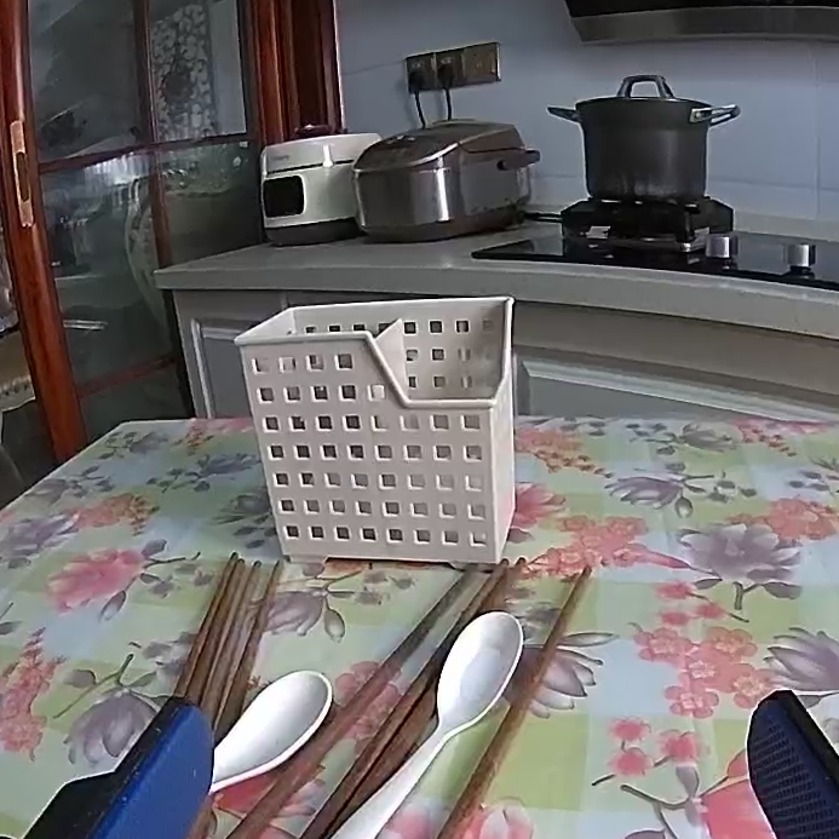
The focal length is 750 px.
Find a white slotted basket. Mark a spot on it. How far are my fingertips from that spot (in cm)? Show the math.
Where the fingertips would meet: pixel (488, 717), depth ≈ 12.9 cm
White slotted basket: pixel (379, 407), depth ≈ 40.8 cm
Ahead = object depth - fingertip depth = 40.8 - 12.9 = 27.9 cm
Right of the fingertips ≈ -5.7 cm
Down from the fingertips ≈ -9.4 cm
Straight-line distance = √(ahead² + right² + down²) = √(27.9² + (-5.7)² + (-9.4)²) = 30.0 cm
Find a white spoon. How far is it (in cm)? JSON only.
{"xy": [480, 664], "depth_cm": 35.0}
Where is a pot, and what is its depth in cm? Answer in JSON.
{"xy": [642, 139], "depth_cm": 95.8}
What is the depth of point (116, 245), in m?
1.461
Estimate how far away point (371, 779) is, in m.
0.296
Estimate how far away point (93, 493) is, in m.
0.600
